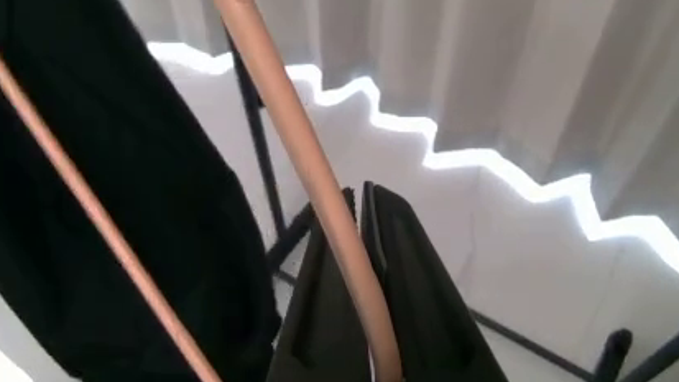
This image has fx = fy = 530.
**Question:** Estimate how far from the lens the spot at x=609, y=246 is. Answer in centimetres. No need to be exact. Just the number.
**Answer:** 122

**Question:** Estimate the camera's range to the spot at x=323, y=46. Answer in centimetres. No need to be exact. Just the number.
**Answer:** 142

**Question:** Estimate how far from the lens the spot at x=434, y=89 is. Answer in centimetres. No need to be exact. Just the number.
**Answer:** 136

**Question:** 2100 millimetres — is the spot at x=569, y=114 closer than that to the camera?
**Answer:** Yes.

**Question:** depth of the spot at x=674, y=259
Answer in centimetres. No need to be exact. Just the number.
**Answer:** 120

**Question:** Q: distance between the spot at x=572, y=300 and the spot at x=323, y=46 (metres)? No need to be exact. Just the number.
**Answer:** 0.87

